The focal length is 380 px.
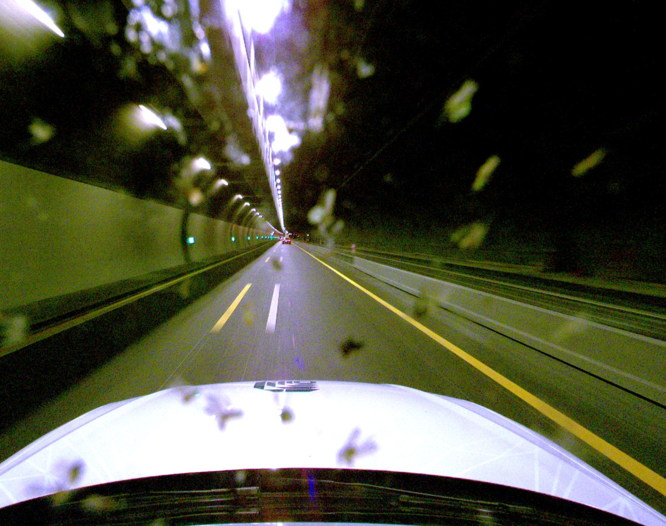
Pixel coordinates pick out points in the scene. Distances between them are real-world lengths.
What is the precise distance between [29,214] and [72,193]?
1.79 meters

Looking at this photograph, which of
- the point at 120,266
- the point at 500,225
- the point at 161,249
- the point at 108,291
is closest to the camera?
the point at 108,291

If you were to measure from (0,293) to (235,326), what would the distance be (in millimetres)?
5028

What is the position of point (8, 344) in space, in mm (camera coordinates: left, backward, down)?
(4652, -4988, 1161)

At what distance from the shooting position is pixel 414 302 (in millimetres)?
9004

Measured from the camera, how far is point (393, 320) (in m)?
7.16

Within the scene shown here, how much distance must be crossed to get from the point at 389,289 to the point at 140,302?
6.69m

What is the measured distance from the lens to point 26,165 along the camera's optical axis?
295 inches

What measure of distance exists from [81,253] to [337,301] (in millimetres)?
7498

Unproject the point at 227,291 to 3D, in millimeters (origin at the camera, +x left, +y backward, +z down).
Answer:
(3057, -10693, 786)

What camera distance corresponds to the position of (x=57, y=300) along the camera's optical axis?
8.07 metres

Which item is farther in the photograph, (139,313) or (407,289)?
(407,289)

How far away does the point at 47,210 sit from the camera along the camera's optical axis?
8.57 m

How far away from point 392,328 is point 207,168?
16.4 meters

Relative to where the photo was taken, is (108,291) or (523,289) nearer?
(108,291)

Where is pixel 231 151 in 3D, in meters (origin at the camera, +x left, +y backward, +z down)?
(4.61, -16.42, -4.93)

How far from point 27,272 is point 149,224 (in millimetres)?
8240

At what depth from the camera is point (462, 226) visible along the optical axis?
2480 cm

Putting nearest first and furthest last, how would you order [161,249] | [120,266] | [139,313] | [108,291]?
[139,313] → [108,291] → [120,266] → [161,249]

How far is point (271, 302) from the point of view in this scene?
8.75 m

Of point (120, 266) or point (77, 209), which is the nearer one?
point (77, 209)

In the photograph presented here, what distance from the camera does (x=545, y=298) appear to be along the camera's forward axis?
9.85m

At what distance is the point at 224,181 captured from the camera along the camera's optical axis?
24.5 metres
